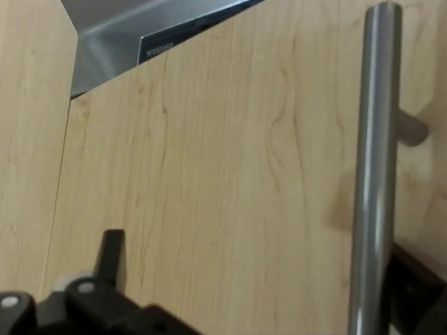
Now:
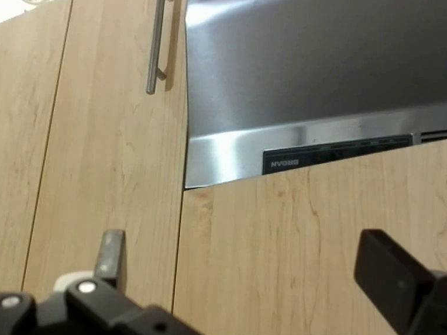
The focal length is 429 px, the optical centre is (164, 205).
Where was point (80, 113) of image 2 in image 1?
[0, 25]
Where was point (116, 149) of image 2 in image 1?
[22, 60]
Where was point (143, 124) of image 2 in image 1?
[44, 27]
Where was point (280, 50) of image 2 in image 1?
out of view
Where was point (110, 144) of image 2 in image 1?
[18, 54]
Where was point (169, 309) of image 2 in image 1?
[47, 237]
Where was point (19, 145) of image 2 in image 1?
out of view
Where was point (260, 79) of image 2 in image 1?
out of view
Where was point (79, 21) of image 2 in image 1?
out of view
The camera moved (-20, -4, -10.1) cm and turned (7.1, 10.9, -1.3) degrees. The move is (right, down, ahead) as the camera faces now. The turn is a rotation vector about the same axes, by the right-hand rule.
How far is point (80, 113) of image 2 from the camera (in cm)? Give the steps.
Match in image 1: (0, 25)
Lens distortion: small
Corrected for the turn = (0, 25) rotated by (-7.1, -10.9, 1.3) degrees = (-88, 66)
Disparity in x = -88 − 80 = -168 px
Pixels from centre = -88 − 164 = -252 px
Depth = (focal length × move right − pixels from centre × move ahead) ÷ disparity = (429 × (-20) − (-252) × (-10.1)) ÷ (-168) = (-8580 − 2545.2) ÷ (-168) = -11125.2 ÷ (-168) = 66.2 cm
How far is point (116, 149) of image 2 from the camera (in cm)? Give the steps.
Match in image 1: (22, 60)
Lens distortion: small
Corrected for the turn = (22, 60) rotated by (-7.1, -10.9, 1.3) degrees = (-66, 103)
Disparity in x = -66 − 116 = -182 px
Pixels from centre = -66 − 164 = -230 px
Depth = (focal length × move right − pixels from centre × move ahead) ÷ disparity = (429 × (-20) − (-230) × (-10.1)) ÷ (-182) = (-8580 − 2323) ÷ (-182) = -10903 ÷ (-182) = 59.9 cm
